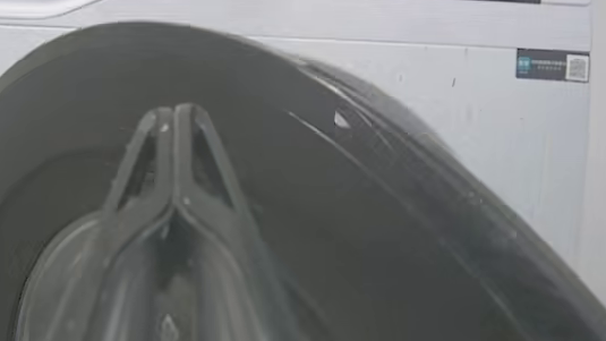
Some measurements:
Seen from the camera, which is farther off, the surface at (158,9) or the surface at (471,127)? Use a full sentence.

Checking the surface at (158,9) against the surface at (471,127), the farther from the camera turns out to be the surface at (471,127).

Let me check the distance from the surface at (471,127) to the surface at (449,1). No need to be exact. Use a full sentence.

The real-world distance between the surface at (471,127) and the surface at (449,1) is approximately 107 mm.

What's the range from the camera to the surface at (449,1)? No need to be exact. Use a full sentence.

Looking through the camera, the surface at (449,1) is about 483 mm away.

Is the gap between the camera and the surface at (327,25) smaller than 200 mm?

No.

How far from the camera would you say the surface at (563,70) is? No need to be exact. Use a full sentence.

Measured from the camera, the surface at (563,70) is 515 mm away.

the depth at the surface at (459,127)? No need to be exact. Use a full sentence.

The distance from the camera to the surface at (459,127) is 499 mm.

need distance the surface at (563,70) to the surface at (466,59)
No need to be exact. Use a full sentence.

A string stretched from the surface at (563,70) to the surface at (466,59) would measure 87 mm.

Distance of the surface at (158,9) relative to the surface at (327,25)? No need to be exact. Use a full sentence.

The 3D distance between the surface at (327,25) and the surface at (158,9) comes to 139 mm.

